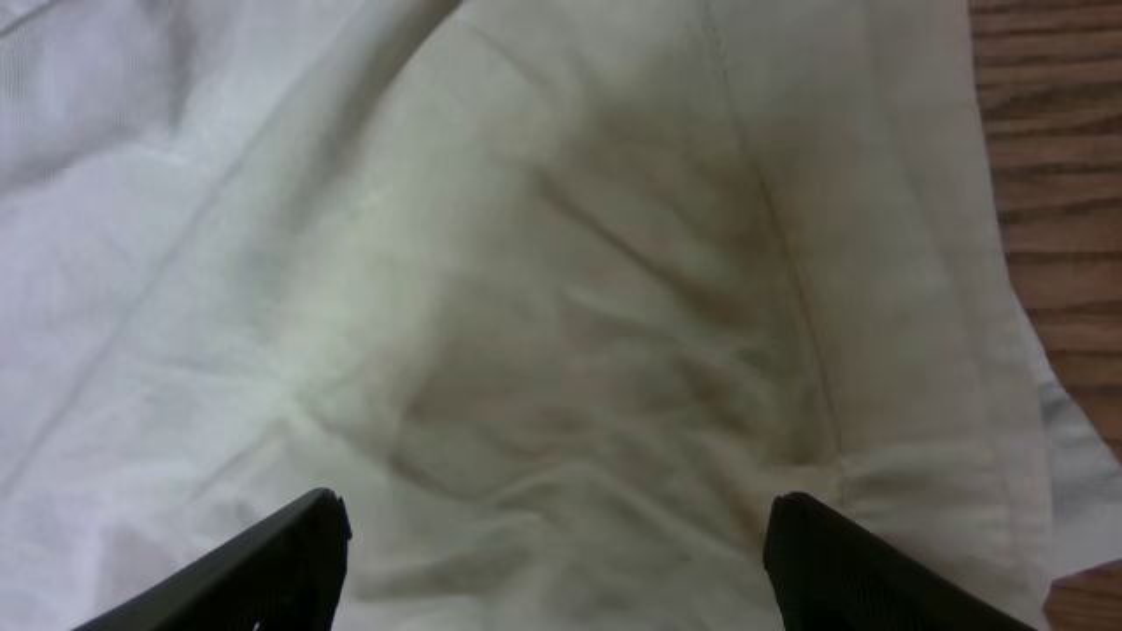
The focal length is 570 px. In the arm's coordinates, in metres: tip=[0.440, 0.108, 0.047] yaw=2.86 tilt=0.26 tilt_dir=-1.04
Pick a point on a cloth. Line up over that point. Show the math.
Cloth: pixel (663, 356)
Spot straight below the gripper: (591, 412)
Offset right in the picture ≈ 0.016 m
Offset up in the picture ≈ 0.013 m
Picture right, in the arm's axes = (cos(yaw), sin(yaw)) = (cos(2.86), sin(2.86)) = (-0.961, 0.278)
Picture up, in the arm's axes = (-sin(yaw), cos(yaw)) = (-0.278, -0.961)
Move = offset right · picture right + offset up · picture up = 0.016 · (-0.961, 0.278) + 0.013 · (-0.278, -0.961) = (-0.019, -0.008) m
Target = tip + move = (0.440, 0.108) + (-0.019, -0.008) = (0.421, 0.100) m
Length of the move = √((-0.019)² + (-0.008)²) = 0.021 m
Lined up before the move (within 0.02 m)? 0.021 ≥ 0.02, so no
